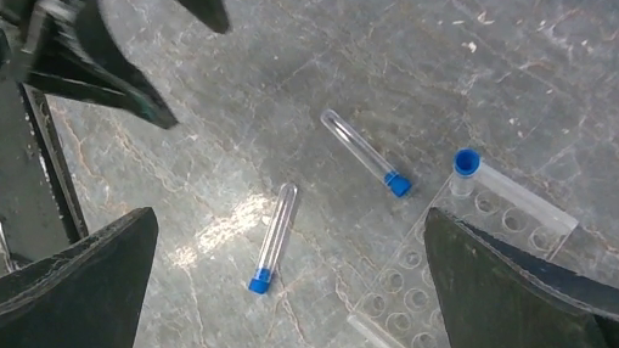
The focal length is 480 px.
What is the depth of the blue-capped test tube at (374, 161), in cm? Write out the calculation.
True size ~ 9.3 cm
Endpoints: (322, 112), (407, 193)
Apparent size = sqrt((407 - 322)**2 + (193 - 112)**2) = 117 px
Depth = focal length * true size / apparent size = 480 * 9.3 / 117 = 38.2 cm
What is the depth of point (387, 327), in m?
0.324
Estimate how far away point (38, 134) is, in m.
0.460
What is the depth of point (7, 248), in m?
0.431
